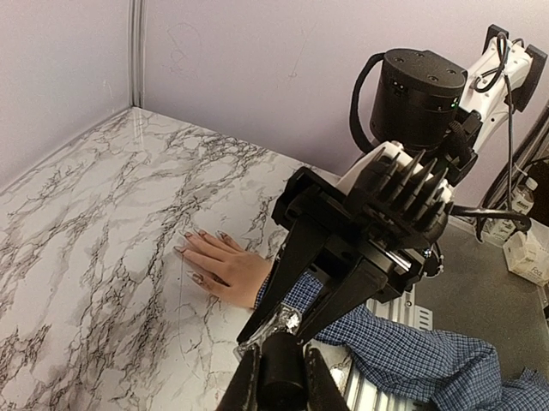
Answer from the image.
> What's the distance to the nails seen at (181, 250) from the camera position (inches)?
Roughly 16.2 in
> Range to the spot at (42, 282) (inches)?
Roughly 12.5 in
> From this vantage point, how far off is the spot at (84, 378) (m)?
Roughly 0.251 m
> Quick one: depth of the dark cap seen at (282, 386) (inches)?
Roughly 2.7 in
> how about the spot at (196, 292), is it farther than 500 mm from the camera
No
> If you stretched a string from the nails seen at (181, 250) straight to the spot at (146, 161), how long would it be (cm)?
Roughly 25.5 cm
